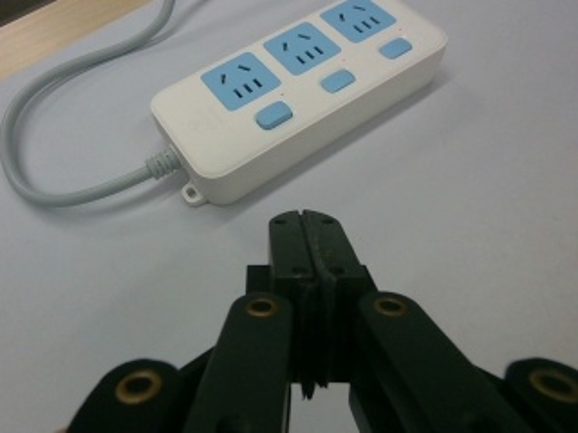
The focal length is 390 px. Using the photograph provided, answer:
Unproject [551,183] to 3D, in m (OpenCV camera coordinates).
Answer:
(0.146, -0.019, 0.224)

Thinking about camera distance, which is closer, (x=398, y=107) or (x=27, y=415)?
(x=27, y=415)

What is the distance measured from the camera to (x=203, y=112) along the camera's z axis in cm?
20.6

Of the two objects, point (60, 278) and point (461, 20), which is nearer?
point (60, 278)

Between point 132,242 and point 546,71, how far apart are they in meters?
0.286

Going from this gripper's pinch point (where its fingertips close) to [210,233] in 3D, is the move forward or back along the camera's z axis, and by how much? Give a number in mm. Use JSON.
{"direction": "forward", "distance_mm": 94}

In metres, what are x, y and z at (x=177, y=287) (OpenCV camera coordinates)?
(-0.056, 0.036, 0.195)

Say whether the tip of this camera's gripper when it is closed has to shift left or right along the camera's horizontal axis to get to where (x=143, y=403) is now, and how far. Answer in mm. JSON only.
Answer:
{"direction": "left", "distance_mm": 24}

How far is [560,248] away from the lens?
0.207 meters

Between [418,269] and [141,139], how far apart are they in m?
0.176

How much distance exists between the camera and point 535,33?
0.950 ft

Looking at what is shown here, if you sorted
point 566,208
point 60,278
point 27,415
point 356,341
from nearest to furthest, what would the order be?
point 356,341 < point 27,415 < point 60,278 < point 566,208

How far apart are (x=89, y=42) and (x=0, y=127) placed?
0.317ft

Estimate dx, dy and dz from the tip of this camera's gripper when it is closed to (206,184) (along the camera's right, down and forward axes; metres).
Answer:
(-0.045, -0.023, 0.081)

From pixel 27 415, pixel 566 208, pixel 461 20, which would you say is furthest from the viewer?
pixel 461 20

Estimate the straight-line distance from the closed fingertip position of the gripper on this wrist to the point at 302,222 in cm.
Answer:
1.2

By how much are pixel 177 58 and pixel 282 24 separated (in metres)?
0.081

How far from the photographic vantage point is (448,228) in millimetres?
210

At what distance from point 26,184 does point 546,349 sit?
27.7cm

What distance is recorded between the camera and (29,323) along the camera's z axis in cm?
18.6

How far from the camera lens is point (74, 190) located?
8.70 inches

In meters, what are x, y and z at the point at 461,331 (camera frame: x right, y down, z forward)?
(0.080, 0.054, 0.186)

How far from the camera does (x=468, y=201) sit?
216 millimetres

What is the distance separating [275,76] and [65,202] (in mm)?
132

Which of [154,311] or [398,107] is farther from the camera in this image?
[398,107]

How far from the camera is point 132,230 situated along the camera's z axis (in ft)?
0.686

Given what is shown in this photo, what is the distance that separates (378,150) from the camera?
23.0 cm
